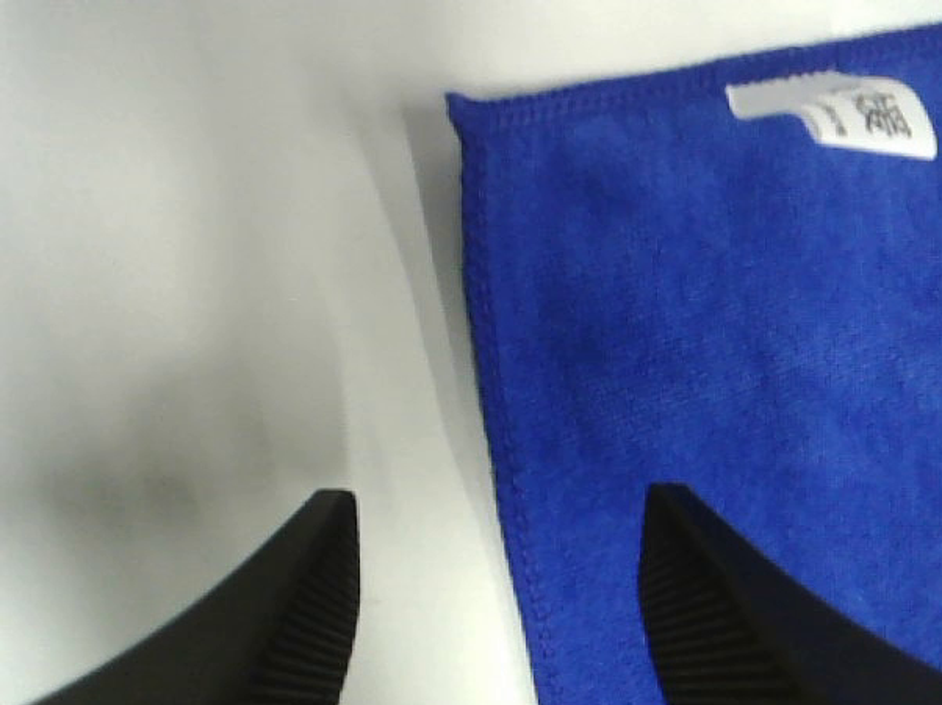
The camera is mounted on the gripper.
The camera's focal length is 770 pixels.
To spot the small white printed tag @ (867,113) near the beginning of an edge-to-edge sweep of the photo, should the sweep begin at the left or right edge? right
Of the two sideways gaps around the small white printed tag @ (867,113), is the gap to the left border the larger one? yes
